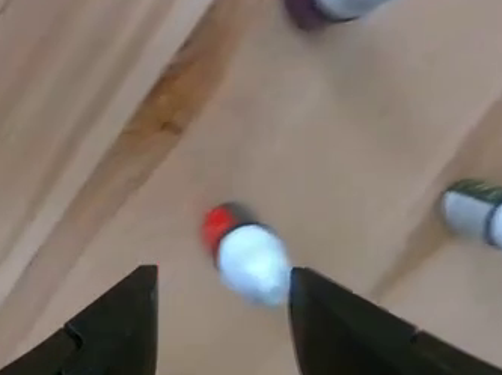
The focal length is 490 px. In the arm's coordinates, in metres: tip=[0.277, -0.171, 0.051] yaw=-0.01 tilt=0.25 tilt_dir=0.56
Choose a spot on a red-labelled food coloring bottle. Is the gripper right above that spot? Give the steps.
Red-labelled food coloring bottle: pixel (244, 253)
Going straight down, the gripper lands at: (211, 265)
Error right in the image ≈ 0.006 m
Error up in the image ≈ 0.004 m
Image right, in the arm's axes = (cos(yaw), sin(yaw)) = (cos(-0.01), sin(-0.01)) = (1.000, -0.010)
Image up, in the arm's axes = (-sin(yaw), cos(yaw)) = (0.010, 1.000)
Move = error right × image right + error up × image up = 0.006 × (1.000, -0.010) + 0.004 × (0.010, 1.000) = (0.006, 0.004) m
Target = tip + move = (0.277, -0.171) + (0.006, 0.004) = (0.283, -0.167) m
Length of the move = √(0.006² + 0.004²) = 0.007 m
Lined up (within 0.02 m)? 0.007 < 0.02, so yes
